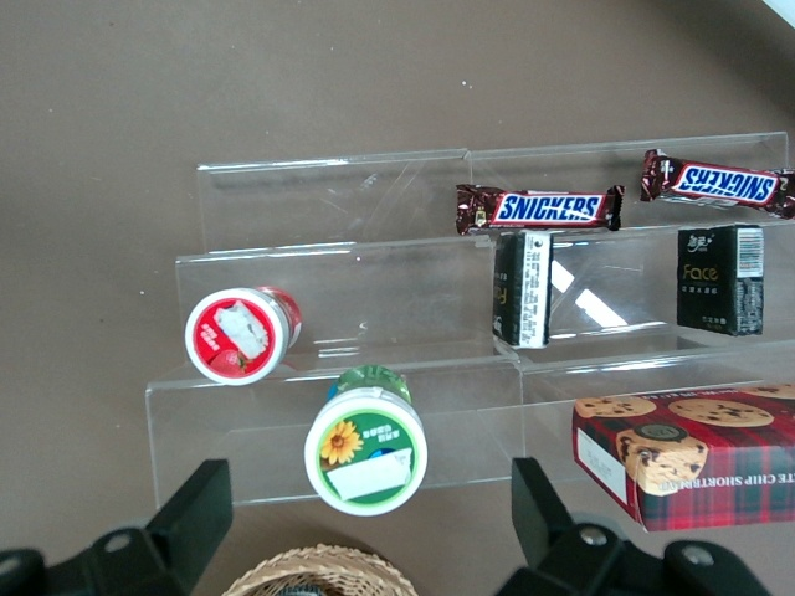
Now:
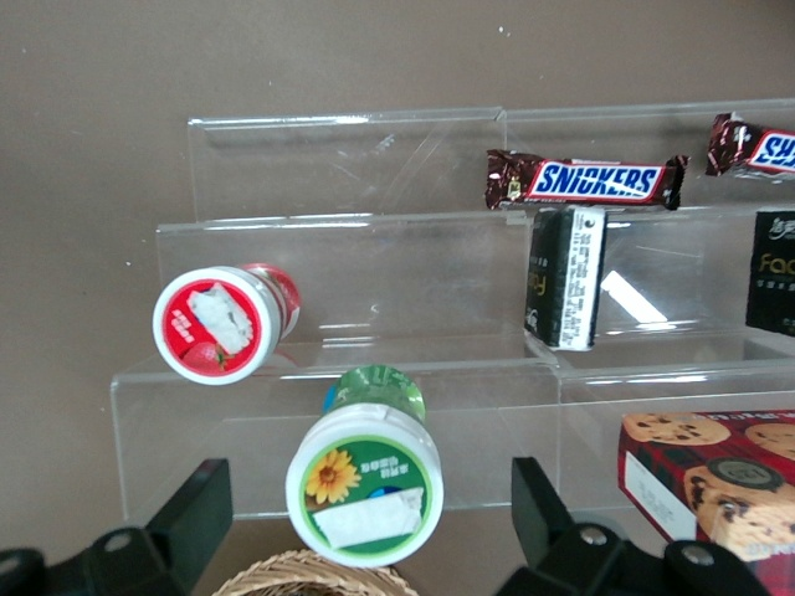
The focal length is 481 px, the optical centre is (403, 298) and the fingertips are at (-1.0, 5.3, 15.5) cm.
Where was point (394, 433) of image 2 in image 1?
[388, 406]
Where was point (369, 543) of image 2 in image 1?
[371, 494]
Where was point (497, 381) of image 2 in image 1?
[470, 376]
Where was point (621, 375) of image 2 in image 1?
[572, 366]
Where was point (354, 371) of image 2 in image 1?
[351, 370]
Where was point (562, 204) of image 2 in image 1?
[519, 228]
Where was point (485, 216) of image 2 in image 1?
[456, 241]
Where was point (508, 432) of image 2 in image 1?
[481, 419]
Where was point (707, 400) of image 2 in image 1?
[644, 385]
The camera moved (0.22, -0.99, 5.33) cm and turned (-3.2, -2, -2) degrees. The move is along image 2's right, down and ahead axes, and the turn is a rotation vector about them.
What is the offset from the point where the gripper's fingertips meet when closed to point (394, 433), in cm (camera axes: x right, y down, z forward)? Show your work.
In image 1: (388, 406)
Lens distortion: small
Without the rotation = (388, 406) rotated by (3.2, 2, 2) degrees = (402, 378)
Parallax in y = 378 - 433 = -55 px
Pixels from centre = 378 - 298 = 80 px
Depth = (focal length × move down - pixels from centre × move ahead) / parallax = (481 × (-0.99) - 80 × 5.33) / (-55) = (-476.19 - 426.4) / (-55) = -902.59 / (-55) = 16.4 cm
Right of the camera = (x - centre x) × depth / focal length = (394 - 403) × 16.4 / 481 = -0.3 cm
Down from the camera = (y - centre y) × depth / focal length = (433 - 298) × 16.4 / 481 = 4.6 cm
From the fingertips = (right, down, depth) - fingertips = (-0.3, 4.6, 16.4) - (-1.0, 5.3, 15.5) = (0.7, -0.7, 0.9) cm
Between the fingers? maybe
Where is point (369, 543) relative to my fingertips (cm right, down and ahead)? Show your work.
In image 1: (371, 494)
Lens distortion: small
Without the rotation = (371, 494) rotated by (3.2, 2, 2) degrees = (382, 462)
Parallax in y = 462 - 543 = -81 px
Pixels from centre = 462 - 298 = 164 px
Depth = (focal length × move down - pixels from centre × move ahead) / parallax = (481 × (-0.99) - 164 × 5.33) / (-81) = (-476.19 - 874.12) / (-81) = -1350.31 / (-81) = 16.7 cm
Right of the camera = (x - centre x) × depth / focal length = (369 - 403) × 16.7 / 481 = -1.2 cm
Down from the camera = (y - centre y) × depth / focal length = (543 - 298) × 16.7 / 481 = 8.5 cm
From the fingertips = (right, down, depth) - fingertips = (-1.2, 8.5, 16.7) - (-1.0, 5.3, 15.5) = (-0.2, 3.2, 1.2) cm
Between the fingers? no
